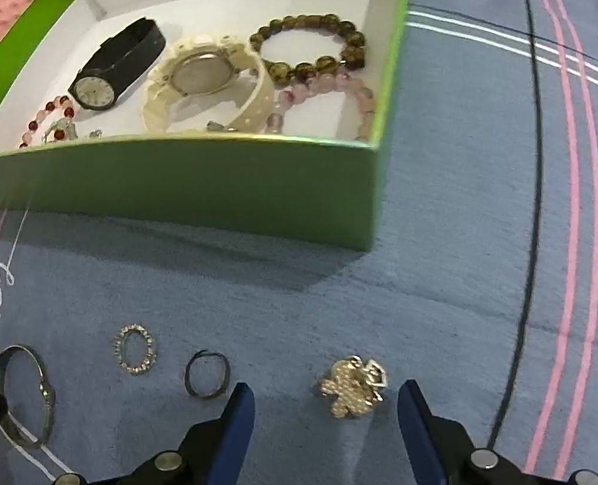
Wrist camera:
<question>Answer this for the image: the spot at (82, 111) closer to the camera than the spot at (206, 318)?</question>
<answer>no</answer>
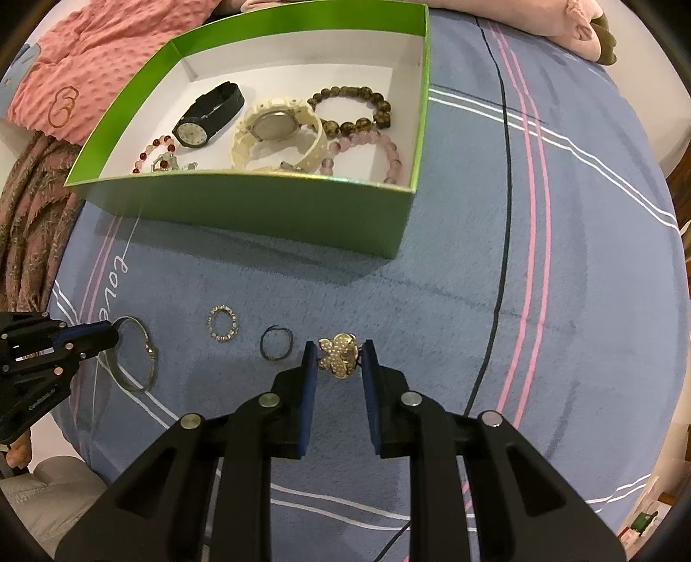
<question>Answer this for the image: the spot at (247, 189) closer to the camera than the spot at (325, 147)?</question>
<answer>yes</answer>
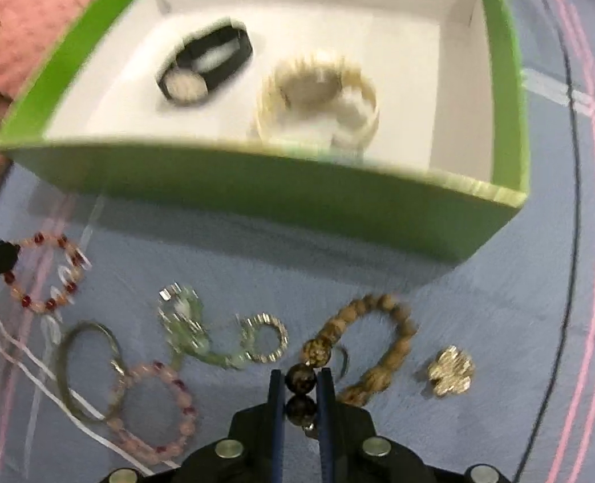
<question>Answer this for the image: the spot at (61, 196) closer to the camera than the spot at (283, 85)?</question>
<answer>no</answer>
